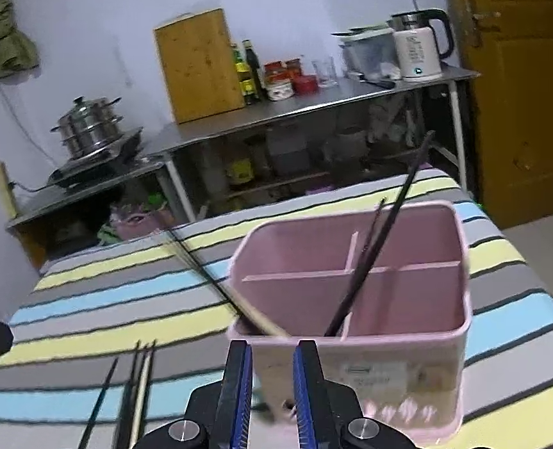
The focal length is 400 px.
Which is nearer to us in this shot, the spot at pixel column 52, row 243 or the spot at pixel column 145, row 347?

spot at pixel column 145, row 347

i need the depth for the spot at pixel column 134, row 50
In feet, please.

5.0

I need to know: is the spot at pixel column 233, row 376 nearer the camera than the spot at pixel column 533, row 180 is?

Yes.

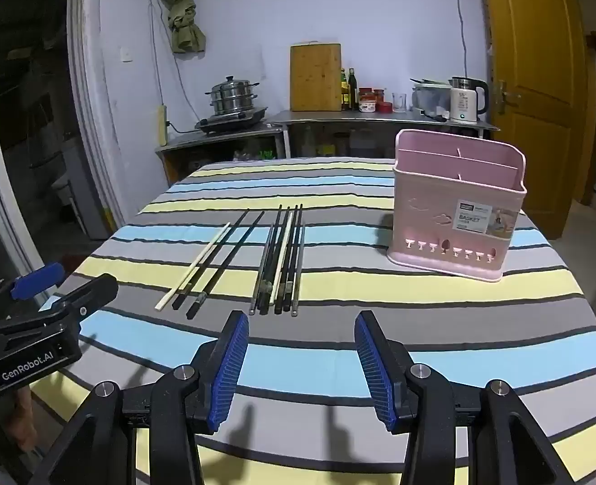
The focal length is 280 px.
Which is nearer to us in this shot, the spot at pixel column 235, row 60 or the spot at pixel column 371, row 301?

spot at pixel column 371, row 301

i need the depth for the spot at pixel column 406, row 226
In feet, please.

0.9

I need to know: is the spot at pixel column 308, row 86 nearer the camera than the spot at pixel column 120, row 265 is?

No.

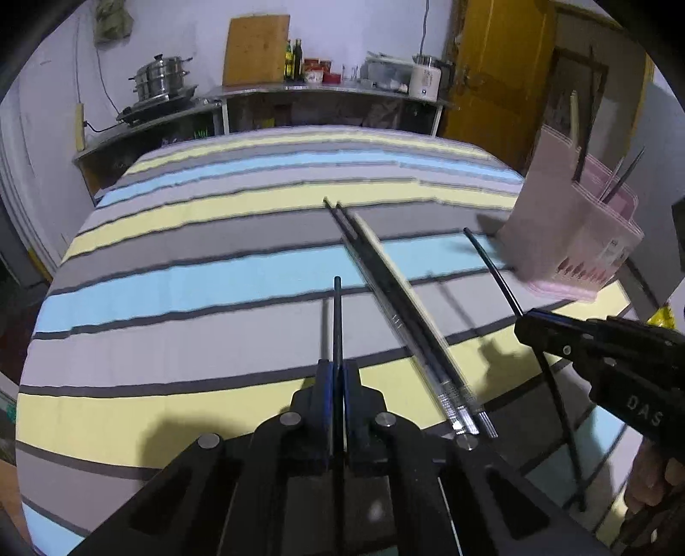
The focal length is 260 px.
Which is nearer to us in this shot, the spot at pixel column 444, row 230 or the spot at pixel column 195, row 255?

spot at pixel column 195, row 255

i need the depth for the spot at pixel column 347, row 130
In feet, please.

1.4

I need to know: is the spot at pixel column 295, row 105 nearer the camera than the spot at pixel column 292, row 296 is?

No.

